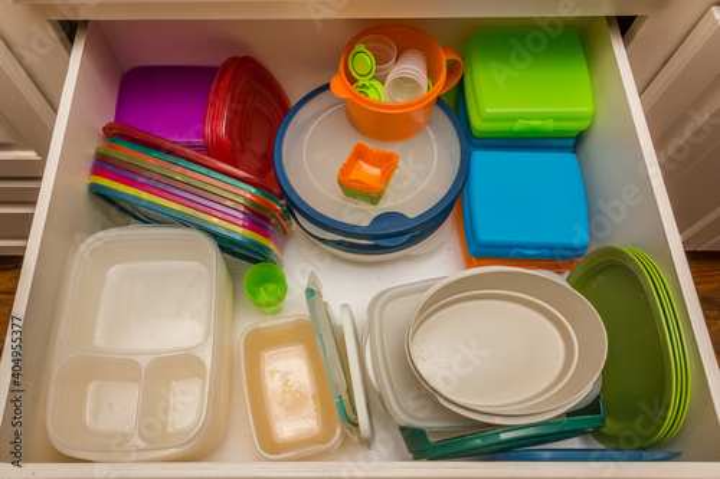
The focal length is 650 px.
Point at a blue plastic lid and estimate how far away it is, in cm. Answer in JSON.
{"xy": [330, 148], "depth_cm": 73.4}
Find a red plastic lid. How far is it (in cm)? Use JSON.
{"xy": [245, 117], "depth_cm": 74.3}
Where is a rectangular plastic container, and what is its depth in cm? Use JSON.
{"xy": [141, 347], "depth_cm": 66.5}
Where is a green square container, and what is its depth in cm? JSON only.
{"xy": [527, 84], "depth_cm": 70.9}
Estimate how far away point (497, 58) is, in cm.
72.1
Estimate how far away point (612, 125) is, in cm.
68.7
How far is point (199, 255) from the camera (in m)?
0.694
